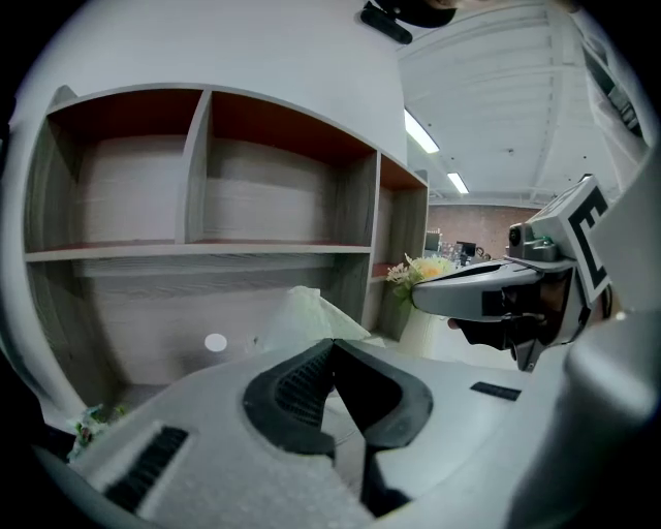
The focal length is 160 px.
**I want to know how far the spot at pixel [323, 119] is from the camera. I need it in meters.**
0.193 m

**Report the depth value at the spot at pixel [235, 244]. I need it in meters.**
0.169 m

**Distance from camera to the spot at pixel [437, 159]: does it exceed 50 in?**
Yes

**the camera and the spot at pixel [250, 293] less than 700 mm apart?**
Yes

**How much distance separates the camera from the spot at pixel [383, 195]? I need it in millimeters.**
486 mm

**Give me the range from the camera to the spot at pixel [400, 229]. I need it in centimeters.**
50.4 cm

